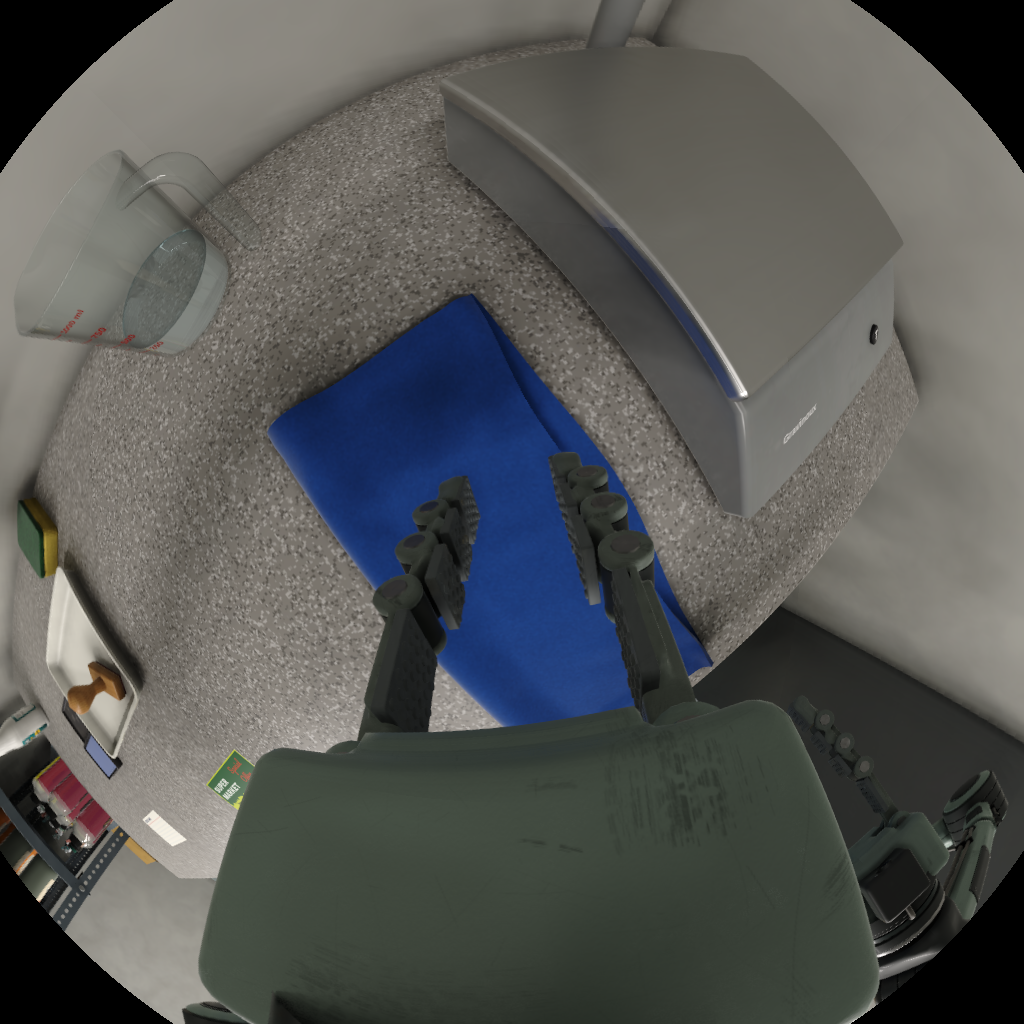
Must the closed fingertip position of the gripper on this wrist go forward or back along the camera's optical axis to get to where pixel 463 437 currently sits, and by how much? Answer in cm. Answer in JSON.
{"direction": "forward", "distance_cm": 6.5}

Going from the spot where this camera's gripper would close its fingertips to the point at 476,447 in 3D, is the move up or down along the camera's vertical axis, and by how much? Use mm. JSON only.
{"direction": "up", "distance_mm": 36}

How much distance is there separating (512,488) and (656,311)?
0.422 feet

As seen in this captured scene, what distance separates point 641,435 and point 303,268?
26.9 cm

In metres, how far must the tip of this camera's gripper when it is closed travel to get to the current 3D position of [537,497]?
0.075

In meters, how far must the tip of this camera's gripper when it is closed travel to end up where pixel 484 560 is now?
0.084

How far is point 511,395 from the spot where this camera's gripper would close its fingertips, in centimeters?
9.0

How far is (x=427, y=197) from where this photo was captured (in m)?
0.195

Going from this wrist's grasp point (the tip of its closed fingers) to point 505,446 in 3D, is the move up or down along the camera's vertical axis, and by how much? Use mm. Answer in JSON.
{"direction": "up", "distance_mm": 37}

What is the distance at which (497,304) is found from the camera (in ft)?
0.699

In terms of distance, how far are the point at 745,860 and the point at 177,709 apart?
0.456 metres

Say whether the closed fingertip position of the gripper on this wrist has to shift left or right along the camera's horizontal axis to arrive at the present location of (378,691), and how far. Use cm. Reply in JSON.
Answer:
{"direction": "left", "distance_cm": 2.9}

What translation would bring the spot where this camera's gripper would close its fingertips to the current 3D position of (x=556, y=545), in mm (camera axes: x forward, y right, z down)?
(79, 27, 23)

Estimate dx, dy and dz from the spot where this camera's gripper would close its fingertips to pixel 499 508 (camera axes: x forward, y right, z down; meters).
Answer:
(0.072, -0.008, 0.000)

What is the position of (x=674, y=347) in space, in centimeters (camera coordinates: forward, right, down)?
(16.2, 8.2, -8.3)

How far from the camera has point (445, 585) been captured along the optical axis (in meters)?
0.106

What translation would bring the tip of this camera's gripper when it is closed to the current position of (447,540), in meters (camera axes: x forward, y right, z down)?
(-0.026, -0.022, 0.011)

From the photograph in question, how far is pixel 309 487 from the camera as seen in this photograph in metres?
0.200

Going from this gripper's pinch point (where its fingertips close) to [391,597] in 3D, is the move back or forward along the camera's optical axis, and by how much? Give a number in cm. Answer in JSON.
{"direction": "back", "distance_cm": 5.5}

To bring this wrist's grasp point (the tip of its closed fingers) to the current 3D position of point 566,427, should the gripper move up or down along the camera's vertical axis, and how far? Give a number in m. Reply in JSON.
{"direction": "up", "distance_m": 0.050}
